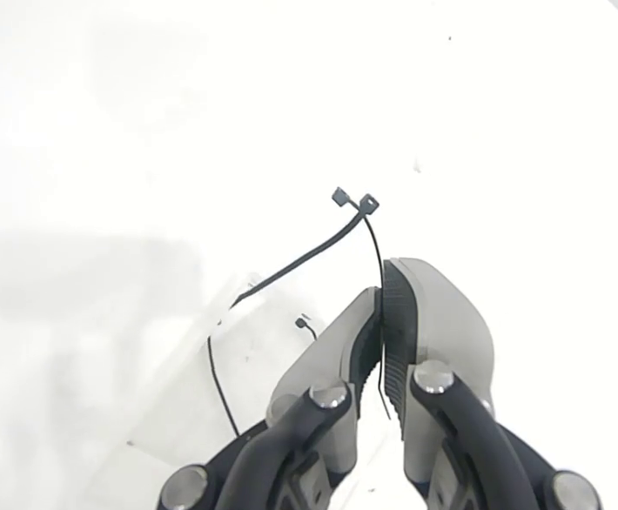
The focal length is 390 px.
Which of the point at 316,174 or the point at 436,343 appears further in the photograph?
the point at 316,174

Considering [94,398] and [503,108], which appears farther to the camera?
[503,108]

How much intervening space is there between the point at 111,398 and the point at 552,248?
27.1 centimetres

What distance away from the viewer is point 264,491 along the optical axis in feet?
0.212

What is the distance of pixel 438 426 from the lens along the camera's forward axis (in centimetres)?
6.9

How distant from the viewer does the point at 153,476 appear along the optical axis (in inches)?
7.28

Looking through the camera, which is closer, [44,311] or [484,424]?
[484,424]

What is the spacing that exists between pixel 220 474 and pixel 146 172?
5.75 inches

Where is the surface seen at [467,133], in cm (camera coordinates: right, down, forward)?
(10.0, -7.5, 23.1)

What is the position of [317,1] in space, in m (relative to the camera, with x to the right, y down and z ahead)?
(0.008, -0.128, 0.210)

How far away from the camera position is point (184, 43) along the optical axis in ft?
0.639

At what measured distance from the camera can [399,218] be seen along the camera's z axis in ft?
0.717

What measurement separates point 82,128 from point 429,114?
0.170 meters

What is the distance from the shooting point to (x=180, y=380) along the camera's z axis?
189mm

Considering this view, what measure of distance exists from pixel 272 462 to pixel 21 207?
0.159 metres

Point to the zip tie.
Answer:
(376, 242)

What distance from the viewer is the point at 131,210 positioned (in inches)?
7.38

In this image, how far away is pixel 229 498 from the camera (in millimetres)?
65
